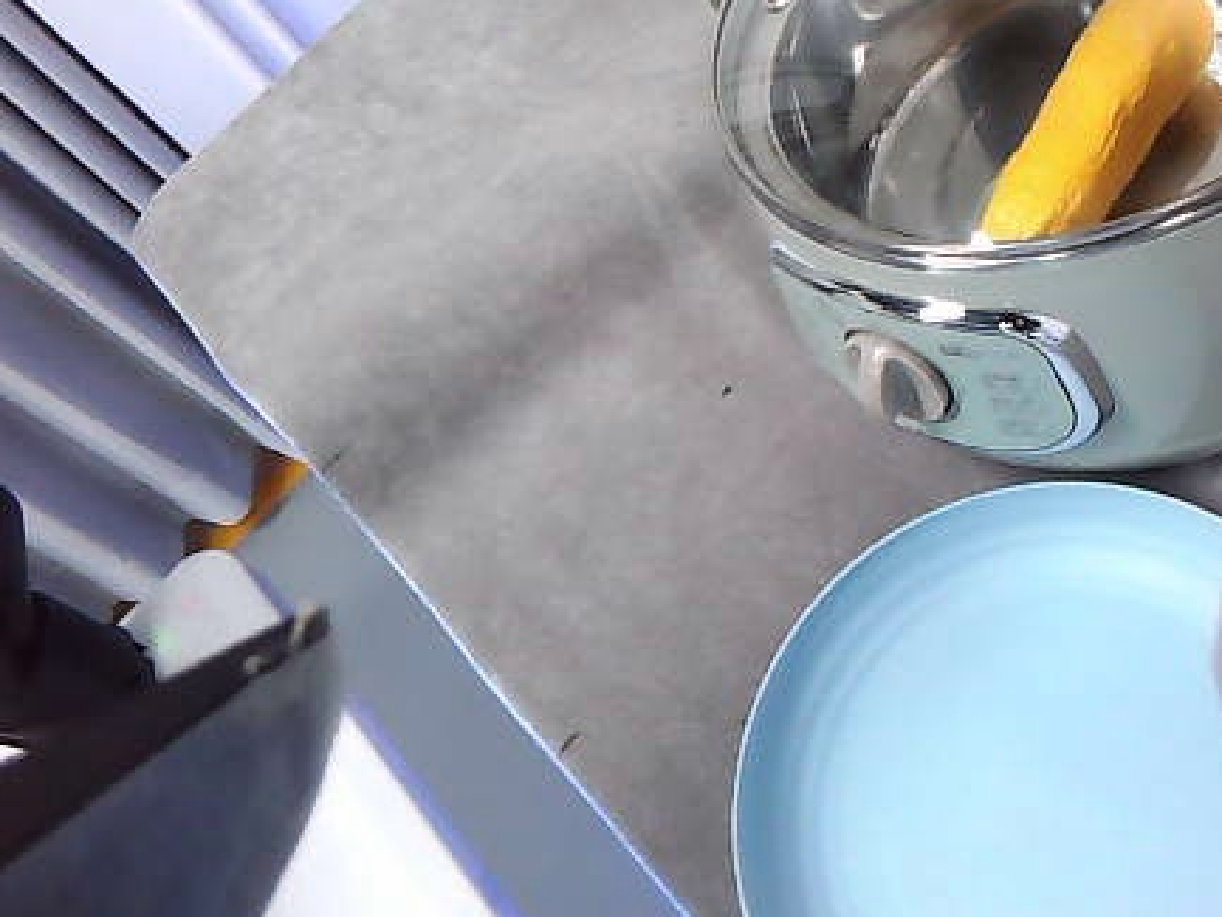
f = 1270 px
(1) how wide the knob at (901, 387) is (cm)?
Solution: ~3.7 cm
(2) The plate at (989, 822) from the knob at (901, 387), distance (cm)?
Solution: ~13.8 cm
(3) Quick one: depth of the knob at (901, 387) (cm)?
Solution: ~40.1 cm
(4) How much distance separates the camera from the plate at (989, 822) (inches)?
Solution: ~15.6 in
